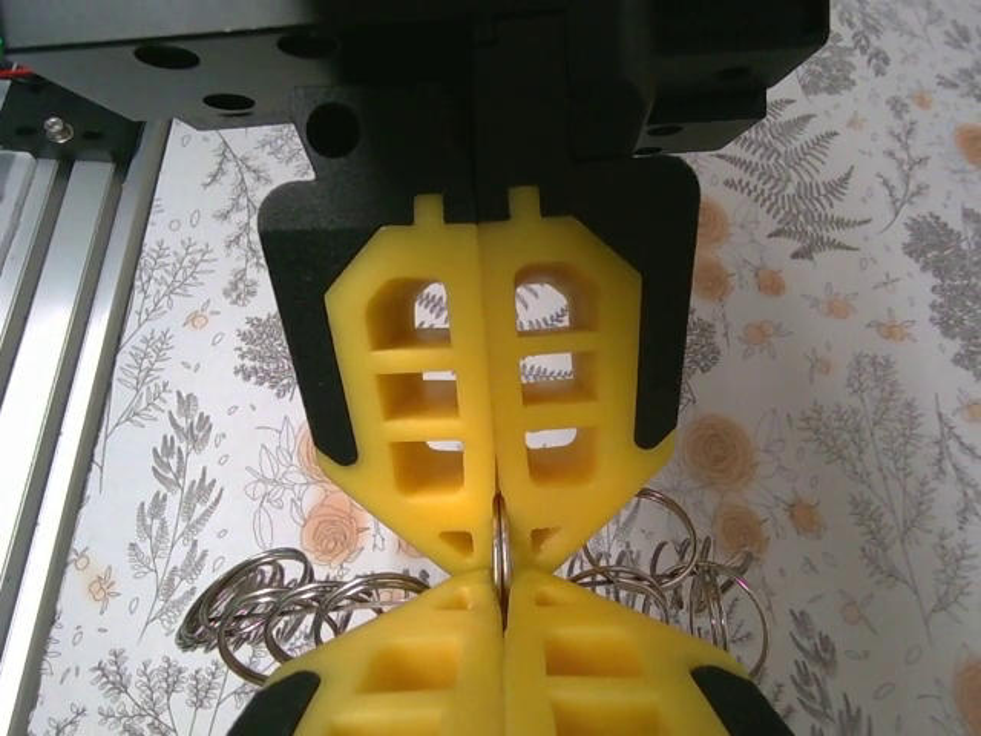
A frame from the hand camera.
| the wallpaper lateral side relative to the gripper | right |
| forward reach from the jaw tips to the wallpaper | 20.2 cm |
